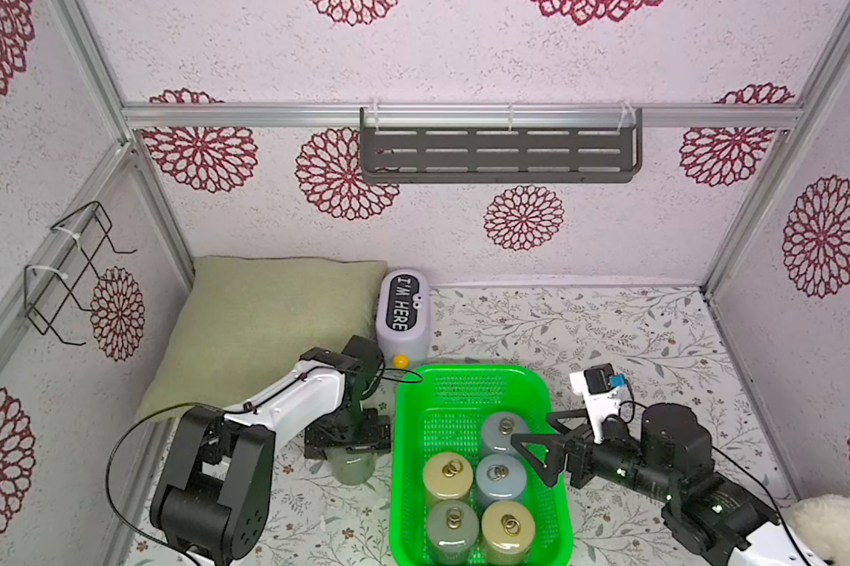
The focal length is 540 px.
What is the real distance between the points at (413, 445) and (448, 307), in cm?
35.8
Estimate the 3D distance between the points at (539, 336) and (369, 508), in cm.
51.2
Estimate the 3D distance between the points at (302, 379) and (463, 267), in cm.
68.4
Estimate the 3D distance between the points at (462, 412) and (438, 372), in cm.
10.3
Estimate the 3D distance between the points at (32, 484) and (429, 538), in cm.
57.1
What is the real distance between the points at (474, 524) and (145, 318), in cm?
75.4
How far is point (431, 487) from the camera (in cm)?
85.1
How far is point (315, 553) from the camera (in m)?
0.86
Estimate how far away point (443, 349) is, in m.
1.13
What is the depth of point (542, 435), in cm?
66.8
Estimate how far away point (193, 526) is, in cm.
50.1
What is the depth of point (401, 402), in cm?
93.5
